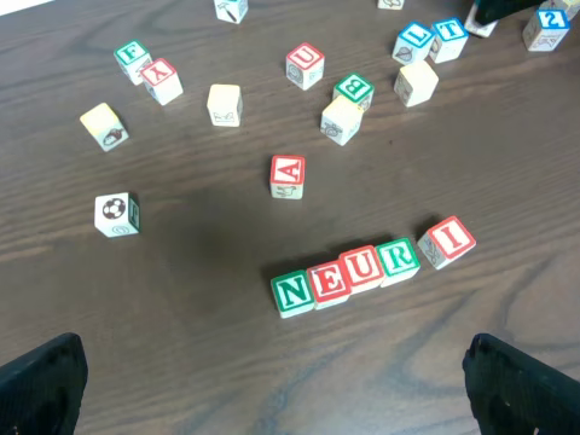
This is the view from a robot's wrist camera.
### Judging from the image, how far is pixel column 579, row 282 from pixel column 342, row 378, in cm?
around 22.5 centimetres

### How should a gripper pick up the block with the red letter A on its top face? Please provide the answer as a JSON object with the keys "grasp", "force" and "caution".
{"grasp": "close the fingers on two opposite vertical sides", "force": "gentle but firm", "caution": "lift straight up and avoid disturbing the other blocks"}

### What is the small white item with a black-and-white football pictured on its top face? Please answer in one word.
Block

### the block located at column 288, row 175 further than 80 centimetres from cam
(Y/N)
N

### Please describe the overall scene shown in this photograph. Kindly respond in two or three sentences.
Numerous small blocks bearing letters, numbers and pictures are scattered across a dark wood-grain surface. Several of them are lined up in a row near the middle, and black gripper fingers are visible at the lower left and lower right edges.

### ok so pixel column 579, row 282 and pixel column 506, row 69, which one is further away from the camera in this shot
pixel column 506, row 69

